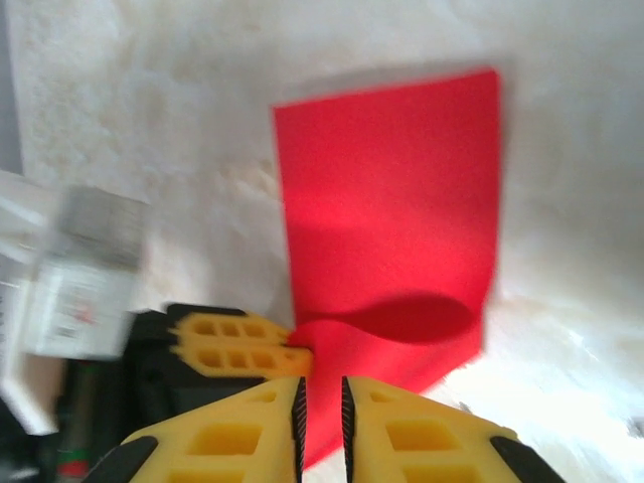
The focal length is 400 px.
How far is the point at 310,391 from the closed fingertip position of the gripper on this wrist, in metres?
0.101

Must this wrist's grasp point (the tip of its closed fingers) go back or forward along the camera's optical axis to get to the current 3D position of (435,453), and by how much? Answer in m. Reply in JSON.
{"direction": "back", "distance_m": 0.035}

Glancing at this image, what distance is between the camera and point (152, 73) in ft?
0.881

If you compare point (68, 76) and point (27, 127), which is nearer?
point (68, 76)

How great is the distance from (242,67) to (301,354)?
149mm

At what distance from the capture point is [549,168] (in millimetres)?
118

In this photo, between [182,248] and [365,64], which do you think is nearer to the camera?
[365,64]

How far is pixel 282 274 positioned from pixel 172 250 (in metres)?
0.113

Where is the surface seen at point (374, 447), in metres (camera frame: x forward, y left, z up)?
(0.061, -0.008, -0.031)

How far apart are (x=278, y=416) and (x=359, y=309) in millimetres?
106

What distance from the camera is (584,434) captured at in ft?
0.397

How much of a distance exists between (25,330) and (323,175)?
0.398 feet

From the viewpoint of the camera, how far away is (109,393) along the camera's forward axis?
13.7 cm

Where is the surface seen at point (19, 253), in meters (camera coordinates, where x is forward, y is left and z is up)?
(0.110, 0.085, -0.002)

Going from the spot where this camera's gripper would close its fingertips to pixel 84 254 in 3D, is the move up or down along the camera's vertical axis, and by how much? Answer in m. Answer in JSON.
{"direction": "up", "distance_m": 0.033}

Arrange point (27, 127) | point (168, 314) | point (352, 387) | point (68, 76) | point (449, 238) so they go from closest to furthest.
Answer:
point (352, 387)
point (449, 238)
point (168, 314)
point (68, 76)
point (27, 127)

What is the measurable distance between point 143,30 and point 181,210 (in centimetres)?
12.8

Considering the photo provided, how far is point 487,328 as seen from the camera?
13.7 cm

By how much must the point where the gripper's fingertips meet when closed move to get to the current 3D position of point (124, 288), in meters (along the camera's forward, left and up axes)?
(0.024, 0.060, 0.023)

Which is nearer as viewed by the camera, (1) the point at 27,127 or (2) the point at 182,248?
(2) the point at 182,248

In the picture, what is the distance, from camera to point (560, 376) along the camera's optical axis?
4.86 inches

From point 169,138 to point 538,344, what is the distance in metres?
0.243

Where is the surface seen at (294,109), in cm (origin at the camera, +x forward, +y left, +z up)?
(18.4, 1.3, 6.4)

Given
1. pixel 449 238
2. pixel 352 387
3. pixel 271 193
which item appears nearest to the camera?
pixel 352 387

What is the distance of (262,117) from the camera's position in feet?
0.656

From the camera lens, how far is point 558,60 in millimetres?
113

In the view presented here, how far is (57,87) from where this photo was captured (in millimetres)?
398
